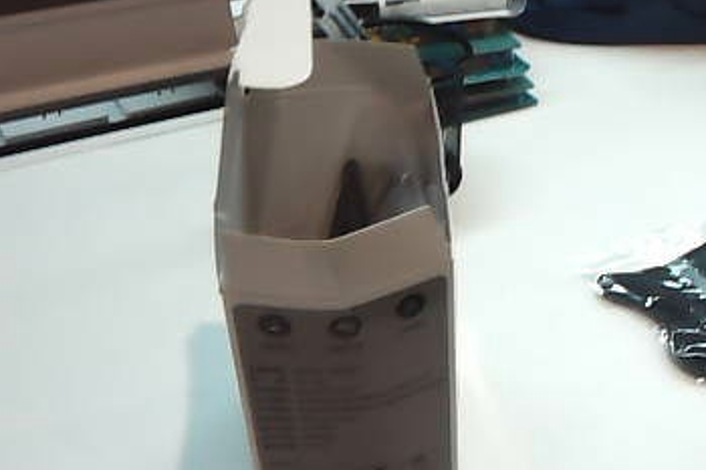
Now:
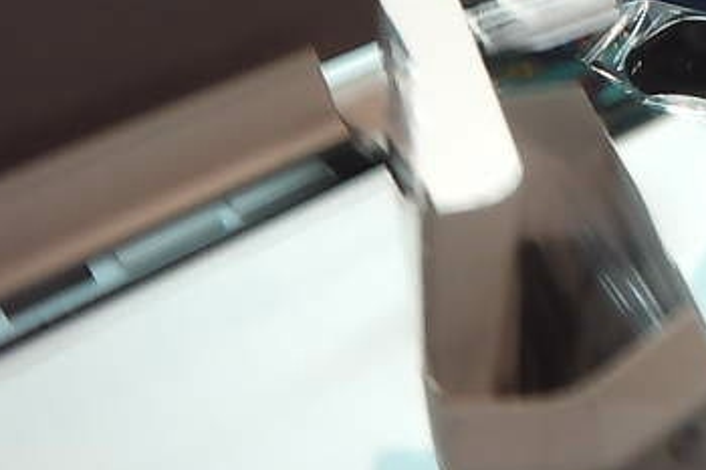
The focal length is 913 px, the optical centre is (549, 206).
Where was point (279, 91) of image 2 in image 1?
[186, 12]
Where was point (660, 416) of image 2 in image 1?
[391, 278]
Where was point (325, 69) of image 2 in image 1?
[233, 6]
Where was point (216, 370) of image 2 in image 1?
[72, 236]
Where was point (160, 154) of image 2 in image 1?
[62, 43]
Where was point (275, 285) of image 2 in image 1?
[143, 178]
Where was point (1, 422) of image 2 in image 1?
out of view
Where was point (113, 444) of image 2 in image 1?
out of view
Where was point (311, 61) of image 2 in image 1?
out of view
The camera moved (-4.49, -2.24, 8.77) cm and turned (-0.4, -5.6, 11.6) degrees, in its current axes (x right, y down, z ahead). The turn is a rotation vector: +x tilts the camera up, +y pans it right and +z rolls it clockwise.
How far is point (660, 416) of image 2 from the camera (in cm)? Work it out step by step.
In image 1: (391, 278)
Lens distortion: small
Corrected for the turn = (391, 278) rotated by (0.4, 5.6, -11.6) degrees = (498, 292)
Parallax in x = 498 - 660 = -162 px
Pixels from centre = 498 - 549 = -51 px
Depth = (focal length * move right - pixels from centre * move ahead) / parallax = (913 * (-4.49) - (-51) * 8.77) / (-162) = (-4099.37 - (-447.27)) / (-162) = -3652.1 / (-162) = 22.5 cm
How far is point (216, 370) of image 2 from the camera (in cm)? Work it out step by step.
In image 1: (72, 236)
Lens distortion: small
Corrected for the turn = (72, 236) rotated by (0.4, 5.6, -11.6) degrees = (194, 311)
Parallax in y = 311 - 370 = -59 px
Pixels from centre = 311 - 206 = 105 px
Depth = (focal length * move down - pixels from centre * move ahead) / parallax = (913 * (-2.24) - 105 * 8.77) / (-59) = (-2045.12 - 920.85) / (-59) = -2965.97 / (-59) = 50.3 cm
